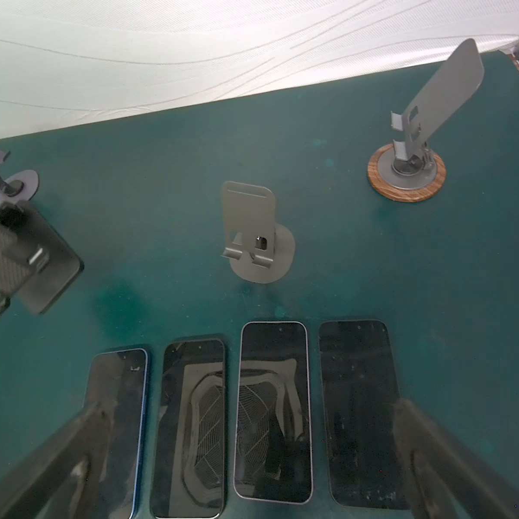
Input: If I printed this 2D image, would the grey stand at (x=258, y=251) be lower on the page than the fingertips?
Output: no
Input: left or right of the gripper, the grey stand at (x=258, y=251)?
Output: right
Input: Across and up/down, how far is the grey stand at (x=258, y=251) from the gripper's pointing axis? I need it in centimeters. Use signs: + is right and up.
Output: [1.4, -5.4]
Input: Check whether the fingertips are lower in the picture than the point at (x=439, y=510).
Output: no
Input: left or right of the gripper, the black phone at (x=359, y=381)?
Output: right
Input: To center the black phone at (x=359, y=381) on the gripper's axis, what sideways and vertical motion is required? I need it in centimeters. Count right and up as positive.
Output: [11.0, -14.6]
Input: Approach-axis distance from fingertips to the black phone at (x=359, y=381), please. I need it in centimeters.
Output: 13.8
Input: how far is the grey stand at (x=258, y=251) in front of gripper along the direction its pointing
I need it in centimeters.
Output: 21.9
